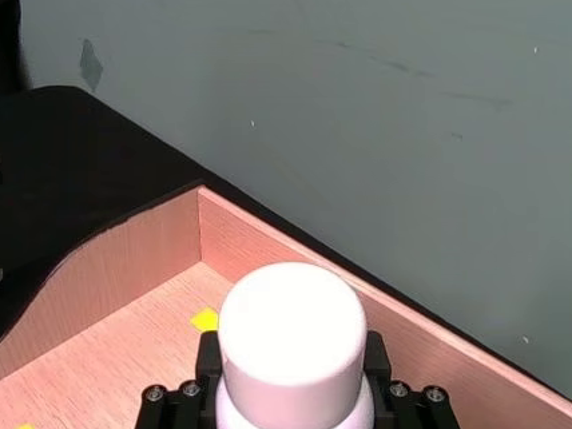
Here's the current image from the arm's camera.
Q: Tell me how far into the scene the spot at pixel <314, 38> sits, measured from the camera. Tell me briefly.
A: Roughly 0.405 m from the viewpoint.
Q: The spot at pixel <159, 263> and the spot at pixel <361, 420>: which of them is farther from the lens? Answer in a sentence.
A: The spot at pixel <159, 263> is the more distant one.
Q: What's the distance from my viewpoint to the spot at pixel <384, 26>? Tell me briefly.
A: Roughly 0.357 m from the viewpoint.
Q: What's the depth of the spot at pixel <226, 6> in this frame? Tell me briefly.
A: Estimated at 0.463 m.
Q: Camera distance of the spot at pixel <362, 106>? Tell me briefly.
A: Roughly 0.399 m.
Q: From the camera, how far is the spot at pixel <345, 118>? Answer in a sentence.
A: That's 0.418 m.
